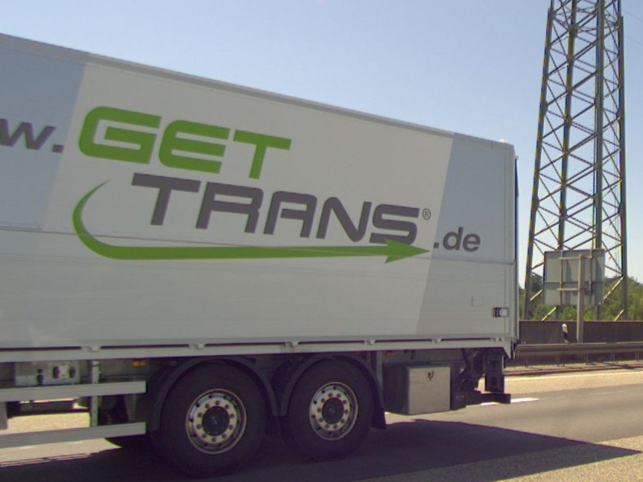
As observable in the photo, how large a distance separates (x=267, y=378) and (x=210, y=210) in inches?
75.2

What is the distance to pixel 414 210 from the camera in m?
8.61

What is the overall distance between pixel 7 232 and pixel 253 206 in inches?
82.2

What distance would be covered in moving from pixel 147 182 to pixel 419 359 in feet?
13.1

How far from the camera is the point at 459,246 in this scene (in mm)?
8931

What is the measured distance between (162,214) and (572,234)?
60.0 m

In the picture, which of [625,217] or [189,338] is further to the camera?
[625,217]

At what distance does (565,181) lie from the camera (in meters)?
57.9

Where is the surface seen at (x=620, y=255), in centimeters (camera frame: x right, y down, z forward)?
(2450, 102, 5942)

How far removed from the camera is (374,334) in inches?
322

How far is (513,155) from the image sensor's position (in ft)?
31.4

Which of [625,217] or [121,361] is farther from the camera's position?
[625,217]

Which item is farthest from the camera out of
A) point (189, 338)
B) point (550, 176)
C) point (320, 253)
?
point (550, 176)

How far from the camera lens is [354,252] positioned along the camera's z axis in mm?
8176

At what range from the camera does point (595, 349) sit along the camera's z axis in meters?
21.8

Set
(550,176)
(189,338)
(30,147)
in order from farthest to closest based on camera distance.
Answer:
1. (550,176)
2. (189,338)
3. (30,147)

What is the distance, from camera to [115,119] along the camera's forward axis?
701 cm

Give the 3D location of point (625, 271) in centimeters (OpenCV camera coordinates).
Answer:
(2484, 218, 5915)

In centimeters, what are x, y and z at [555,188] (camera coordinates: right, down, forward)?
(1831, -405, 5797)

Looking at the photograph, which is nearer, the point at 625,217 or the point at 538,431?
the point at 538,431

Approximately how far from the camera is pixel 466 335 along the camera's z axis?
29.1 feet

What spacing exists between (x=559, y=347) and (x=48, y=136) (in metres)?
17.3

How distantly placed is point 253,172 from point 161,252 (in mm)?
1194
